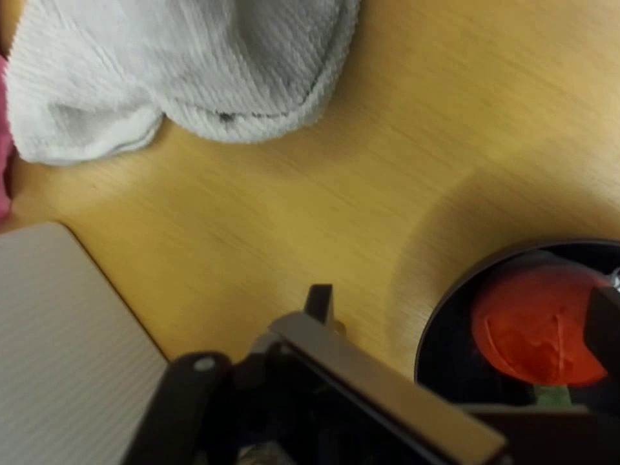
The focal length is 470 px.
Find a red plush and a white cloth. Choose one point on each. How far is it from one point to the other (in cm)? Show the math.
Red plush: at (517, 349), depth ~ 25.0 cm
White cloth: at (225, 63), depth ~ 24.1 cm
Difference in the image plane ~ 21.2 cm
Depth difference = 25.0 - 24.1 = 0.9 cm
Distance = sqrt(difference in the image plane**2 + depth difference**2) = sqrt(21.2**2 + 0.9**2) = 21.2 cm
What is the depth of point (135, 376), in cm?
36.0
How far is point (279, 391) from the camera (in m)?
0.110
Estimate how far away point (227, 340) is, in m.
0.381
